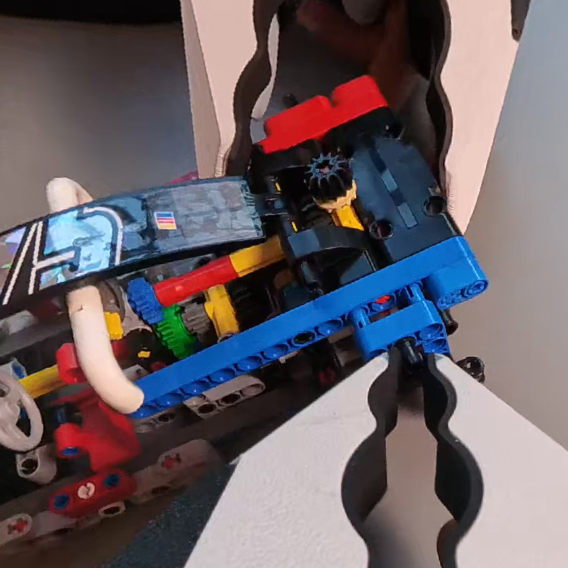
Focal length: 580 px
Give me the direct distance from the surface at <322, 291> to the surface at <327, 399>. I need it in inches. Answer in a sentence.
The distance is about 2.2 in.

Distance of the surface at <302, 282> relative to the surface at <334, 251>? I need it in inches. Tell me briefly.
Around 0.5 in, point to point.

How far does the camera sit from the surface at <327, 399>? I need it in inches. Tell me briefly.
4.4 in from the camera.

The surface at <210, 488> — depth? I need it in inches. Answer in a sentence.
I'd estimate 3.6 in.

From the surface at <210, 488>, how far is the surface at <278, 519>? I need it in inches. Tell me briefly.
Just about 0.6 in.

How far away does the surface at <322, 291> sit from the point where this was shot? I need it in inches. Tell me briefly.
About 6.5 in from the camera.

